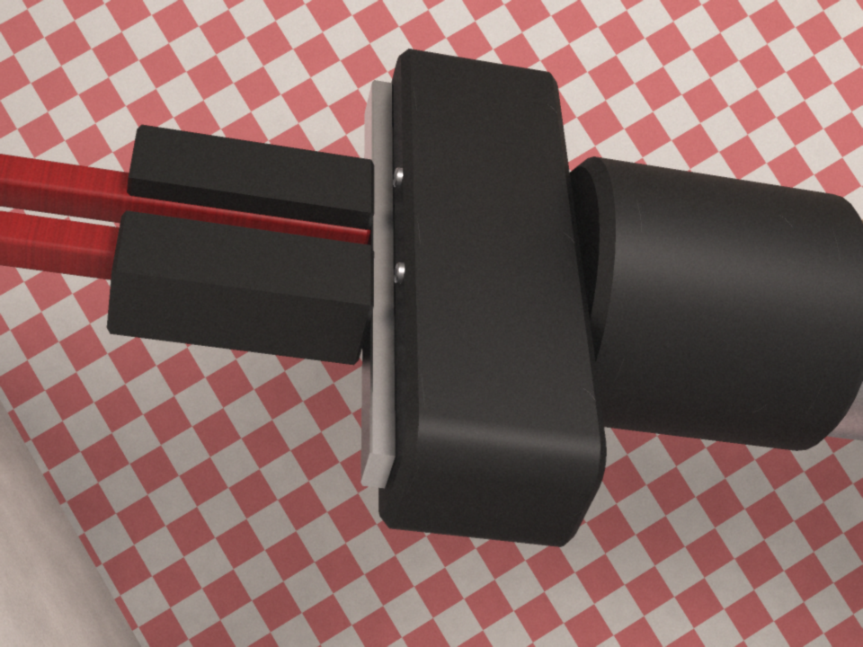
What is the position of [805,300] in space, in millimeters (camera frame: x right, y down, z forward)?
(89, -5, 349)

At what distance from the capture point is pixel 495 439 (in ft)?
1.021

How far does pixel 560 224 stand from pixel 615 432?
145mm

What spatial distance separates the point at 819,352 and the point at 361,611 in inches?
7.63

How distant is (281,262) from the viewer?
1.123 ft

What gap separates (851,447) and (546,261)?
18.9 centimetres

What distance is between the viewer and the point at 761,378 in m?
0.352

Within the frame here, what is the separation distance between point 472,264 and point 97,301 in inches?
7.52

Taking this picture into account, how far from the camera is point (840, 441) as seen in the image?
49.1 cm

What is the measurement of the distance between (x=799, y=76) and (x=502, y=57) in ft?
0.341

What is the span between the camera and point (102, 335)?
1.609 ft

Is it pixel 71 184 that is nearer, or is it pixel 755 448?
pixel 71 184

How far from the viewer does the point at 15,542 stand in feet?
1.300

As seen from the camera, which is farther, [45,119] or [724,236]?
[45,119]

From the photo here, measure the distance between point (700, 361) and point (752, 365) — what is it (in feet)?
0.043

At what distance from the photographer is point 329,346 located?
0.349 metres

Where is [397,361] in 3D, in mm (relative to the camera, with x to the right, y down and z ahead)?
(-8, 9, 334)

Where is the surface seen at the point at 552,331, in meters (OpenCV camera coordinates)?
(0.028, 0.002, 0.336)

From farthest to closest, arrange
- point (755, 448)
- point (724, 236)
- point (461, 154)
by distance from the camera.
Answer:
point (755, 448), point (461, 154), point (724, 236)

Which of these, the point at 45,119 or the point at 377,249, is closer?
the point at 377,249

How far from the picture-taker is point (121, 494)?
48.3cm

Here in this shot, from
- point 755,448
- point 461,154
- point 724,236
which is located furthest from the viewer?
point 755,448

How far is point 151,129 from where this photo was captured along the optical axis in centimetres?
36.4
